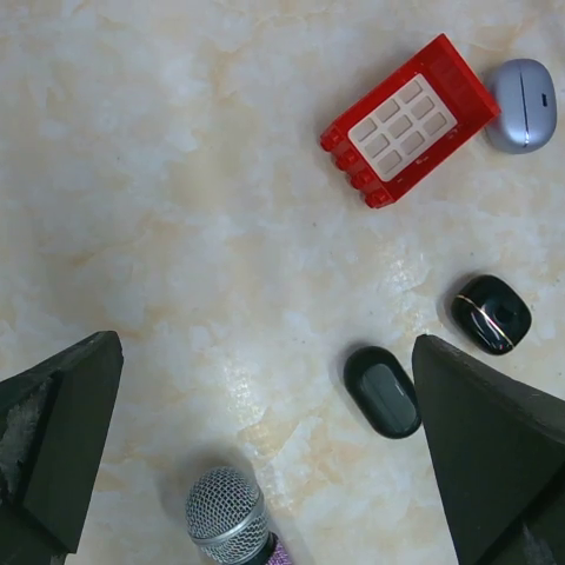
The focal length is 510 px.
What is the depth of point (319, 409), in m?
0.35
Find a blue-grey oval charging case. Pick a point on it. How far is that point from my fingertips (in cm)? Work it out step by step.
Where the fingertips would meet: pixel (262, 348), depth ≈ 14.9 cm
Blue-grey oval charging case: pixel (523, 128), depth ≈ 33.9 cm
Ahead = object depth - fingertip depth = 33.9 - 14.9 = 19.0 cm
Right of the fingertips ≈ 17.5 cm
Down from the fingertips ≈ -12.2 cm
Distance = sqrt(ahead^2 + right^2 + down^2) = sqrt(19.0^2 + 17.5^2 + (-12.2)^2) = 28.6 cm
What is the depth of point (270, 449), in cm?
34.6
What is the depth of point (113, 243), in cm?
33.1
